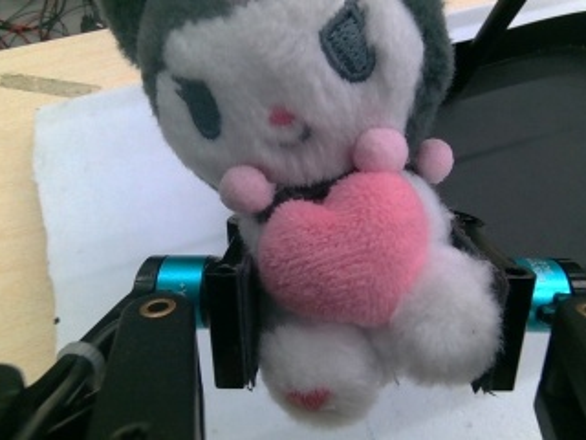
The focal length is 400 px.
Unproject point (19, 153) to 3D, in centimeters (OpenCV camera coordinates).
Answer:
(-17.4, -4.3, 26.0)

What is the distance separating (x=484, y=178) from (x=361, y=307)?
7.51 inches

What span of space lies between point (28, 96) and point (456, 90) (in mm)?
285

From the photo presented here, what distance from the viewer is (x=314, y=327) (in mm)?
81

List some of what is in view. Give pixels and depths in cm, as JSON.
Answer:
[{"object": "plush toy", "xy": [328, 184], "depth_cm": 8.7}]

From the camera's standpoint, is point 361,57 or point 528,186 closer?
point 361,57

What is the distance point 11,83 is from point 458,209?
306 mm

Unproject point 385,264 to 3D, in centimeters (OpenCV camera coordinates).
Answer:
(1.7, 0.8, 7.4)

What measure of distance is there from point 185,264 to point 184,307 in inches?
0.69

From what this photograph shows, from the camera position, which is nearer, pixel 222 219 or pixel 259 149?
pixel 259 149

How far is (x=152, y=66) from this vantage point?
3.29 inches

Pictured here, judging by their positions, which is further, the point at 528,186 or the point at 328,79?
the point at 528,186

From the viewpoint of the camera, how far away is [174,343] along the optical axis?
0.06 meters

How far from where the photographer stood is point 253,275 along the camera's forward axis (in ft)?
0.28

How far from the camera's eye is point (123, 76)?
0.921 feet

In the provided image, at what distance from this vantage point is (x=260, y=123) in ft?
0.27

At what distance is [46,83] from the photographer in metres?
0.28

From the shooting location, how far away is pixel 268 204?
89 millimetres
